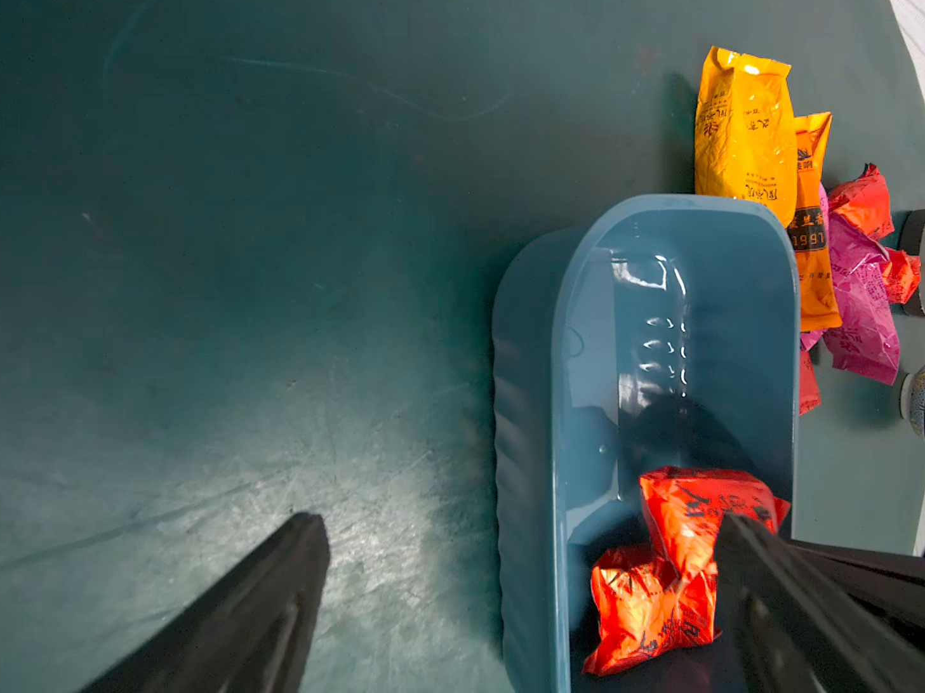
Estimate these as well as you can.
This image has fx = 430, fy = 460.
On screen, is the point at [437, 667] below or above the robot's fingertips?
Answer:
The point at [437, 667] appears below the robot's fingertips in the photo.
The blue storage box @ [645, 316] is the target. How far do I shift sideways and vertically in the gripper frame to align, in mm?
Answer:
It's 69 mm right and 29 mm down in the gripper's frame.
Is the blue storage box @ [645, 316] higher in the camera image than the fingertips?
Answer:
Yes.
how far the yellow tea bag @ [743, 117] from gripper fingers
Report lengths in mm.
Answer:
Approximately 239 mm.
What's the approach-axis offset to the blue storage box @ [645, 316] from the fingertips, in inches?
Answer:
Still 6.0 in.
